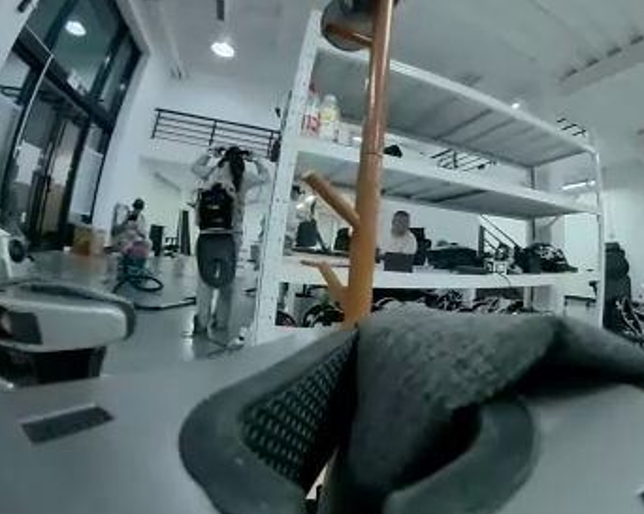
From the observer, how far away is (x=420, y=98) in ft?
3.78

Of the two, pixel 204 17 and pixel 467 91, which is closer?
pixel 467 91

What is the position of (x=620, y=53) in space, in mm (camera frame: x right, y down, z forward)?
(2511, -1556, 1187)

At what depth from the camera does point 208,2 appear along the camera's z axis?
343.0 centimetres

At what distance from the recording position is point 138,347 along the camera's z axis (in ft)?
5.80

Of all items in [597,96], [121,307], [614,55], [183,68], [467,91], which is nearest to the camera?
[121,307]

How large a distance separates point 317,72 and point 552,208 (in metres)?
1.48

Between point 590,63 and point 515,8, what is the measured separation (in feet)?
3.54

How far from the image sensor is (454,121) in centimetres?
133.2

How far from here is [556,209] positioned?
1.34 meters

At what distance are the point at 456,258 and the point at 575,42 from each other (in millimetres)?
2178

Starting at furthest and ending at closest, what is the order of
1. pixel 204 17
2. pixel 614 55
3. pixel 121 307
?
pixel 204 17 > pixel 614 55 > pixel 121 307

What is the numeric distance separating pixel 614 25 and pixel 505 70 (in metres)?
1.09

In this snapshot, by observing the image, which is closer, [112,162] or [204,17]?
[204,17]

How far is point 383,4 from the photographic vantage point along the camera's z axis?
32.2cm

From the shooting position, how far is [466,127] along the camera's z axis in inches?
53.74

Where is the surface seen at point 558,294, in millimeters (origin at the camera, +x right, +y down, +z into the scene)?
(1790, 394, 1812)

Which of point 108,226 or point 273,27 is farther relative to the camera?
point 108,226

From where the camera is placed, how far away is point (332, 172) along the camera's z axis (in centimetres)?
118.3

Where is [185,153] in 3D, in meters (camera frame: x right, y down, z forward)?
(-3.212, -2.224, 6.057)

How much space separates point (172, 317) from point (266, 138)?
5008 mm

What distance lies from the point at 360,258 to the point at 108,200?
6299 mm

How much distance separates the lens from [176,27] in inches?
161.47
